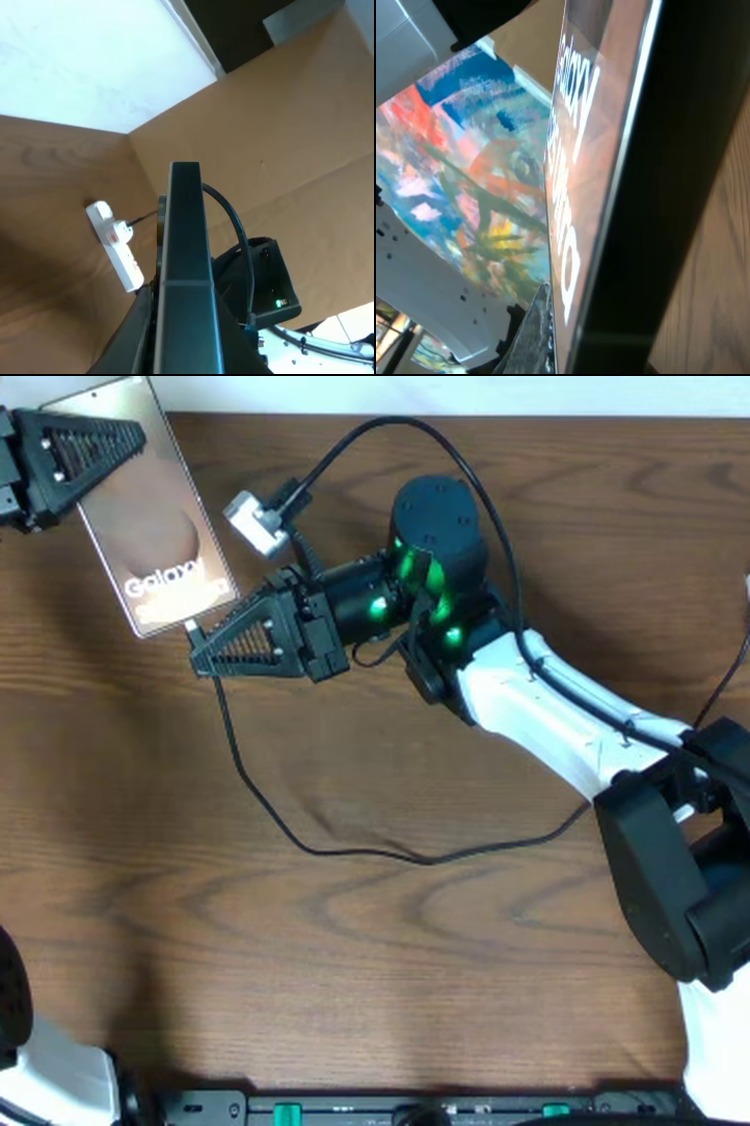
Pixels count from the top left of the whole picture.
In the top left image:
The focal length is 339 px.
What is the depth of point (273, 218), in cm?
105.0
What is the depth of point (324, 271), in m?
1.015
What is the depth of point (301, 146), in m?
1.002
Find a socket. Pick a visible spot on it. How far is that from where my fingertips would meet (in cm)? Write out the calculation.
Where the fingertips would meet: at (187, 307), depth: about 9.5 cm
Socket: at (115, 244), depth: about 72.5 cm
Forward = object depth - fingertip depth = 72.5 - 9.5 = 63.0 cm
Right of the fingertips: about -16.0 cm
Down from the fingertips: about 8.8 cm
Total distance = sqrt(forward^2 + right^2 + down^2) = sqrt(63.0^2 + (-16.0)^2 + 8.8^2) = 65.6 cm
